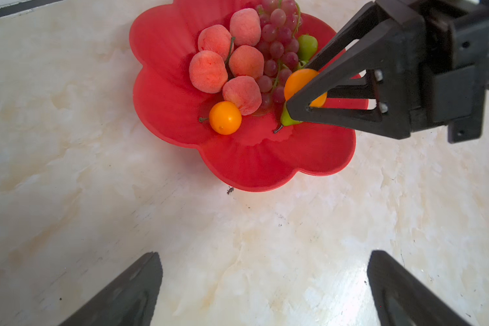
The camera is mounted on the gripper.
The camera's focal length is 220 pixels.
<question>Looking at the orange at 225,116, how wide is it?
1) 63 millimeters 2) 125 millimeters 3) 16 millimeters 4) 31 millimeters</question>
<answer>4) 31 millimeters</answer>
<question>Camera-to-orange at 225,116 range?
1) 218 millimeters 2) 73 millimeters 3) 126 millimeters 4) 43 millimeters</question>
<answer>1) 218 millimeters</answer>
<question>Which is further off, the green fruit at 308,42 or the glossy red fruit bowl at 253,159?
1) the glossy red fruit bowl 2) the green fruit</question>
<answer>2) the green fruit</answer>
<question>In the actual world, the glossy red fruit bowl at 253,159 is how far from the orange at 225,116?
1) 26 millimeters 2) 7 millimeters 3) 14 millimeters 4) 49 millimeters</question>
<answer>4) 49 millimeters</answer>
